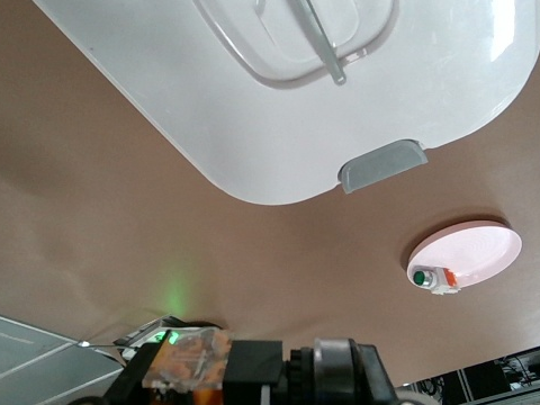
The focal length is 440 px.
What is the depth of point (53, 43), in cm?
38.0
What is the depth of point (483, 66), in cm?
26.4
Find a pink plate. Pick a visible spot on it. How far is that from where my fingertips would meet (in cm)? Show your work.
Where the fingertips would meet: pixel (258, 376), depth ≈ 16.4 cm
Pink plate: pixel (478, 249), depth ≈ 69.4 cm
Ahead = object depth - fingertip depth = 69.4 - 16.4 = 53.0 cm
Right of the fingertips ≈ 31.8 cm
Down from the fingertips ≈ -0.3 cm
Total distance = √(ahead² + right² + down²) = √(53.0² + 31.8² + (-0.3)²) = 61.8 cm
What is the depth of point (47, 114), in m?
0.434
